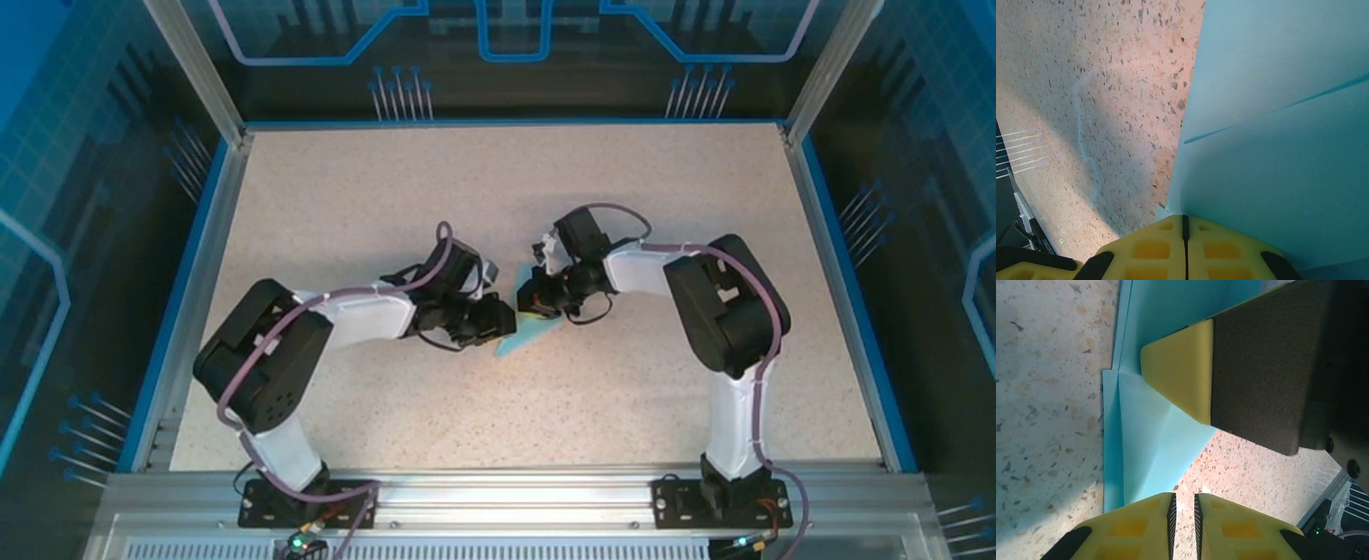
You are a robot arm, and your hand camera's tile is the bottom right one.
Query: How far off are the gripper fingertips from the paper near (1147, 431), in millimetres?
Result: 39
